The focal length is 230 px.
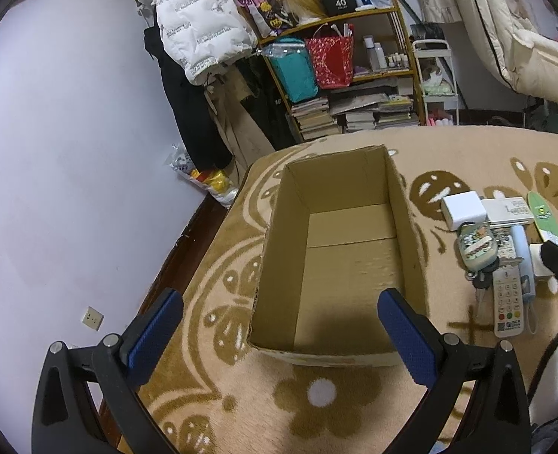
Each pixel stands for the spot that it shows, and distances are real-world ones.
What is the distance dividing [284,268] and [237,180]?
1.040 metres

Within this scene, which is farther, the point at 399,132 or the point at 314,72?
the point at 314,72

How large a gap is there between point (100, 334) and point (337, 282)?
42.59 inches

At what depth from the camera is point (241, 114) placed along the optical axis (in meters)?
1.043

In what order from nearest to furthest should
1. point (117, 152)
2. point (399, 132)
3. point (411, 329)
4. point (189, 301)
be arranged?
point (411, 329) → point (189, 301) → point (399, 132) → point (117, 152)

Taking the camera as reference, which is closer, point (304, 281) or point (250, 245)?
point (304, 281)

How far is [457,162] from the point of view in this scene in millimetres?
336

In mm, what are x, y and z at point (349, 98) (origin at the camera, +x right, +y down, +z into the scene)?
(366, -665, 1024)

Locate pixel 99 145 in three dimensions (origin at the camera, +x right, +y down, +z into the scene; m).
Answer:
(-0.829, -0.371, 0.777)

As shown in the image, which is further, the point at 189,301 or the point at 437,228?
the point at 189,301

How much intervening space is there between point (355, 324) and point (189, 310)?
0.291 metres

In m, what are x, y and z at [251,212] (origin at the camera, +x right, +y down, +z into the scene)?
(-0.061, -0.032, 0.505)

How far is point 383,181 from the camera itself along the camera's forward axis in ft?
1.006

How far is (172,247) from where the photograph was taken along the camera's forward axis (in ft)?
3.851

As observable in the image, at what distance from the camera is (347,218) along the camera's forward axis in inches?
14.00

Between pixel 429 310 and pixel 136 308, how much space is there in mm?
1200

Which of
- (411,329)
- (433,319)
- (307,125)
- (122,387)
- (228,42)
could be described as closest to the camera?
(122,387)

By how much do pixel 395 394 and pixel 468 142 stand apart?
0.504m

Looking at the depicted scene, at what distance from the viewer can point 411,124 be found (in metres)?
0.995

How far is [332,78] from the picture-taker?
862 mm

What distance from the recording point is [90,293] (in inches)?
28.91

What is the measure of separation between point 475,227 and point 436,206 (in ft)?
0.293

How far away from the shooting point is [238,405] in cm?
22.5
